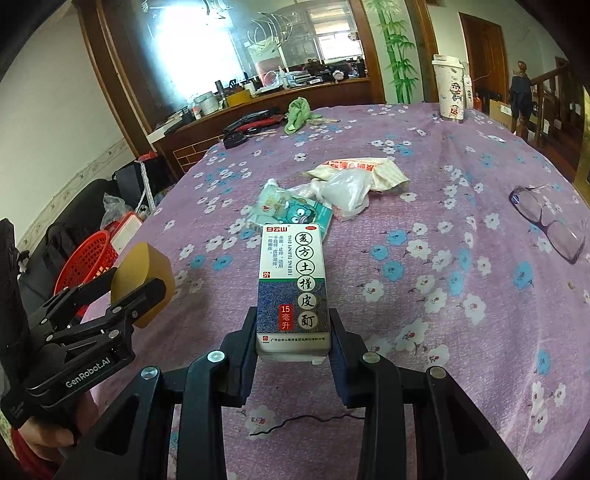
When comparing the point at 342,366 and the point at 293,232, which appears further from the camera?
the point at 293,232

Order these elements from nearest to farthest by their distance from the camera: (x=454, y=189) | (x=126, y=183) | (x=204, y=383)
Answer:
1. (x=204, y=383)
2. (x=454, y=189)
3. (x=126, y=183)

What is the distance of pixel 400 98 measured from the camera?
29.28 inches

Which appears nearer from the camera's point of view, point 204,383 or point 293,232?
point 204,383

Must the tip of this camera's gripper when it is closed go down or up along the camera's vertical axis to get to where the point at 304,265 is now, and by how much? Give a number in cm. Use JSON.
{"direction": "up", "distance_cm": 3.1}

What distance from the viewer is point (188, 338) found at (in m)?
0.191

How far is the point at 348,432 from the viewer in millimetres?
107

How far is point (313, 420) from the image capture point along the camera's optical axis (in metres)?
0.119

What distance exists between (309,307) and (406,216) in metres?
0.179

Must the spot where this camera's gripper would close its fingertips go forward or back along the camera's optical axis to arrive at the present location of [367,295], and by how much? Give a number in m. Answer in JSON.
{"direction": "forward", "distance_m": 0.045}

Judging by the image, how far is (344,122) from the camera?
50.3cm

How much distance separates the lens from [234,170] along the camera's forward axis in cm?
43.8

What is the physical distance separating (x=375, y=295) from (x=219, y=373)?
139 mm

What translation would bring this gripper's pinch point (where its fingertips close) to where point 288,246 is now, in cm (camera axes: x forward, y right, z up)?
(-0.3, -0.2, 4.1)

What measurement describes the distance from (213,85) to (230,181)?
93.2cm

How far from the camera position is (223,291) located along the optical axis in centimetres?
22.0

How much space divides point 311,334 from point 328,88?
88.5 cm

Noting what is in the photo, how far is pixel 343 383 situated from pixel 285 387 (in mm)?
90

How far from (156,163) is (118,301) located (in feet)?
4.293

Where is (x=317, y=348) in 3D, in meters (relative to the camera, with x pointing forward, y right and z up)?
(0.094, 0.012, -0.041)

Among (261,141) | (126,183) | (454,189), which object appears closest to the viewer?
(454,189)

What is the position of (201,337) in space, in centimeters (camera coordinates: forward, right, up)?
(18.8, -8.3, -7.6)

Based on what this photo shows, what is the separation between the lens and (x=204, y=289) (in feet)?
0.750

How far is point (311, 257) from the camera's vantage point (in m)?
0.122

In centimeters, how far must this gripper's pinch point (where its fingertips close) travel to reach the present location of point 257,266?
11.0

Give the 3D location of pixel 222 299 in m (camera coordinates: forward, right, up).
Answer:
(0.213, -0.068, -0.044)
